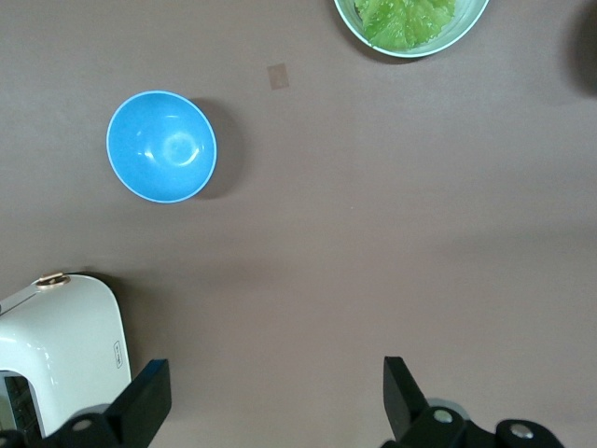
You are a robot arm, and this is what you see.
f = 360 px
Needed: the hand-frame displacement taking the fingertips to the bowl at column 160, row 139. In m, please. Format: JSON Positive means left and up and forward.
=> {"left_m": 0.18, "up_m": 0.15, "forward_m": 0.33}
